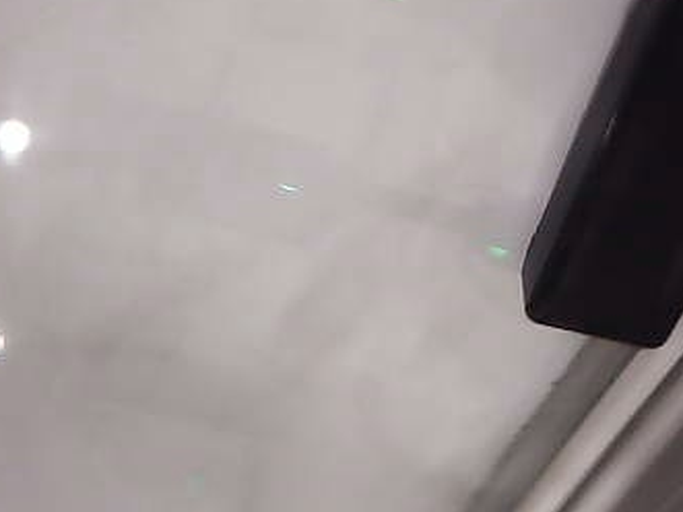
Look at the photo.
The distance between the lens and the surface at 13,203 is 35.5 cm.
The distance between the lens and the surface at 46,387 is 42.0 cm.
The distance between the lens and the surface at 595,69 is 30.2 cm.
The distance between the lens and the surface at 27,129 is 33.4 cm.
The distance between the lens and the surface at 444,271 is 36.1 cm.
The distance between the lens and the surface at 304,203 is 34.5 cm.
